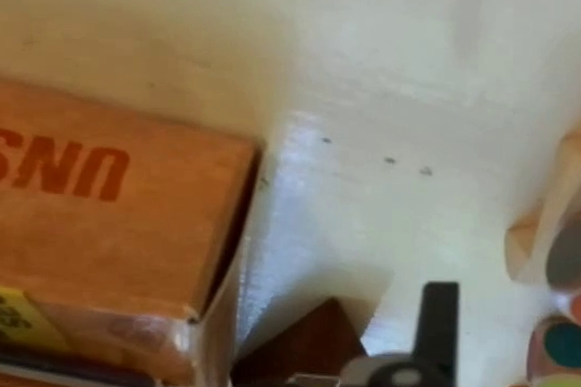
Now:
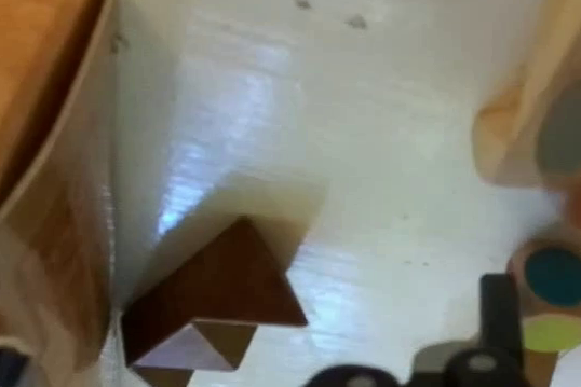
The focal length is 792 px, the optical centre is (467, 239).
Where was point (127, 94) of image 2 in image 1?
[261, 214]
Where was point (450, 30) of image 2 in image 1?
[490, 176]
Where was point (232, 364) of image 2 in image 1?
out of view
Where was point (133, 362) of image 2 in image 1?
out of view
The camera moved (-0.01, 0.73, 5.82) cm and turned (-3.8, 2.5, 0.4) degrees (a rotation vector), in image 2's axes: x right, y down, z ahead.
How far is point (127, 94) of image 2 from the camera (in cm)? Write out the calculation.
In image 1: (261, 214)
Lens distortion: small
With the camera's turn undone = (261, 214) rotated by (3.8, -2.5, -0.4) degrees = (222, 162)
Parallax in x = 222 - 127 = 95 px
Pixels from centre = 222 - 467 = -245 px
Depth = (focal length * move right - pixels from centre * move ahead) / parallax = (792 * (-0.01) - (-245) * 5.82) / 95 = (-7.92 - (-1425.9)) / 95 = 1417.98 / 95 = 14.9 cm
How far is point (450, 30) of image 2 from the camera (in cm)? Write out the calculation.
In image 1: (490, 176)
Lens distortion: small
With the camera's turn undone = (490, 176) rotated by (3.8, -2.5, -0.4) degrees = (455, 123)
Parallax in y = 123 - 30 = 93 px
Pixels from centre = 123 - 239 = -116 px
Depth = (focal length * move down - pixels from centre * move ahead) / parallax = (792 * 0.73 - (-116) * 5.82) / 93 = (578.16 - (-675.12)) / 93 = 1253.28 / 93 = 13.5 cm
